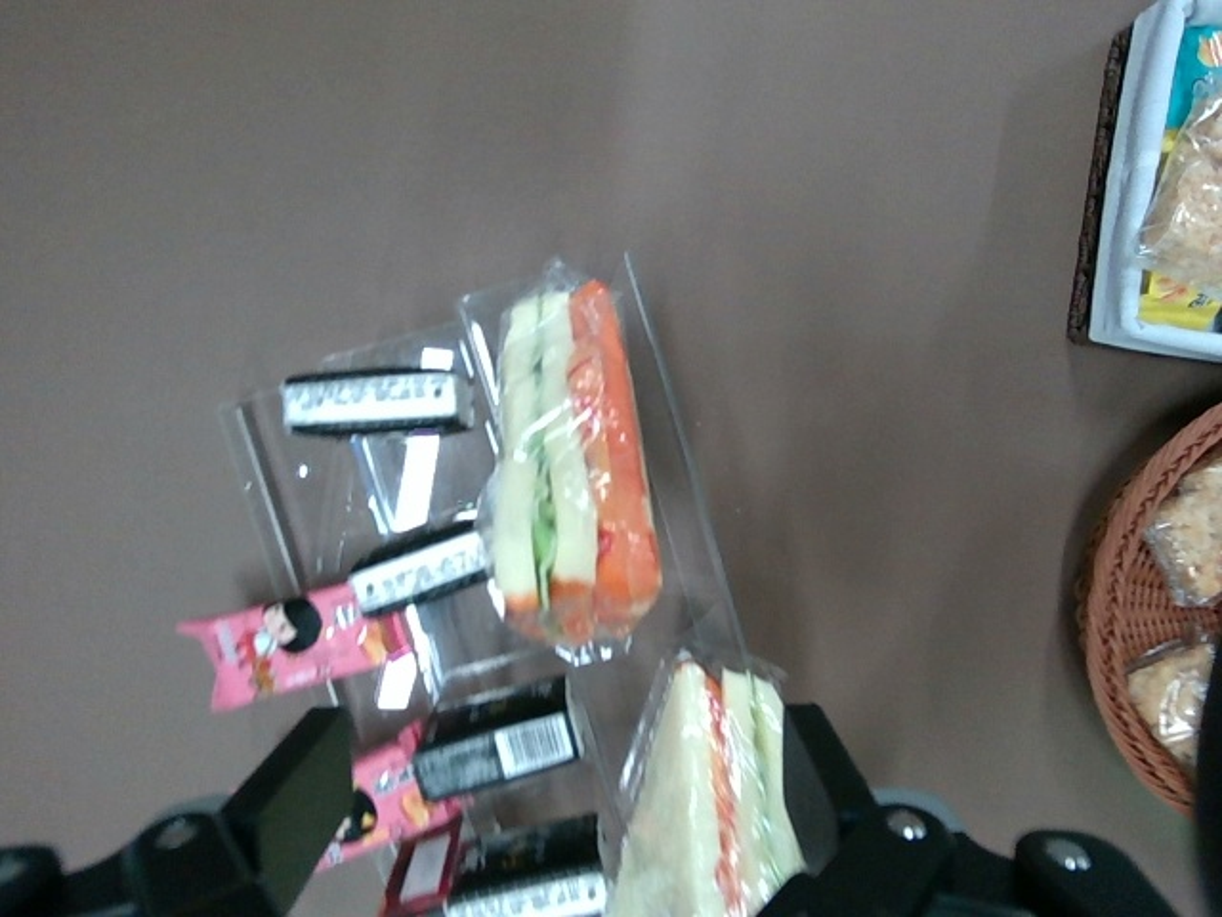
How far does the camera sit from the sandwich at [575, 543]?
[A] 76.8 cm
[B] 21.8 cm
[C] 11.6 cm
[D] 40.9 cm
[B] 21.8 cm
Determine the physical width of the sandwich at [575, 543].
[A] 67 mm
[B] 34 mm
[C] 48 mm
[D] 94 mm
[C] 48 mm
